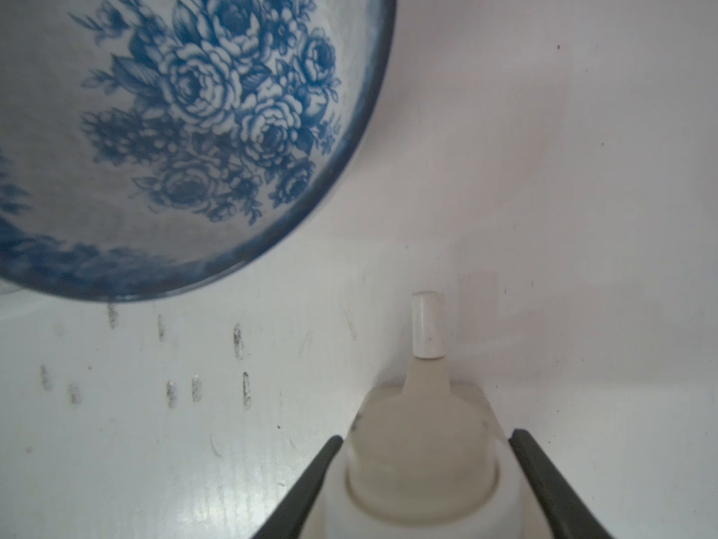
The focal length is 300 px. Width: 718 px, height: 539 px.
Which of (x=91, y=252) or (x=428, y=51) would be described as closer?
(x=91, y=252)

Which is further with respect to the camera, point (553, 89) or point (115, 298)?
point (553, 89)

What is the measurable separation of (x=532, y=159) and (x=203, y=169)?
4.68 inches

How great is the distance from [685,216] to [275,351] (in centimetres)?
17.0

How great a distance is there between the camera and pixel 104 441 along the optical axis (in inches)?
5.40

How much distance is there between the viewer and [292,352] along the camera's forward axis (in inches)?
4.95

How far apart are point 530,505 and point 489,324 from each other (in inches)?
2.58

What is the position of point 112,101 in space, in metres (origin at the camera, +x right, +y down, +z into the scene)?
(-0.077, -0.049, 0.106)

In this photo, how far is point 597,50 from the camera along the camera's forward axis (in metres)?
0.11

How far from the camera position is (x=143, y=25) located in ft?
0.35

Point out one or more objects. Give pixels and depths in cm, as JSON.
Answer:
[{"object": "blue-flowered bowl", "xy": [165, 140], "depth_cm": 10.8}]

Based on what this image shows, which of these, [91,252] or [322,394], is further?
[322,394]

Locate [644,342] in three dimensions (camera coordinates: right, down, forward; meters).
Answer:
(0.114, 0.027, 0.107)

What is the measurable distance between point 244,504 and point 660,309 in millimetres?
184

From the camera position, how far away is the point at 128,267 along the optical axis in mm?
79

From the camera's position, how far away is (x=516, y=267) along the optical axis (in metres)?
0.11

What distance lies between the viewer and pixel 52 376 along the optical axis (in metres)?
0.14

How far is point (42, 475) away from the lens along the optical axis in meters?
0.14
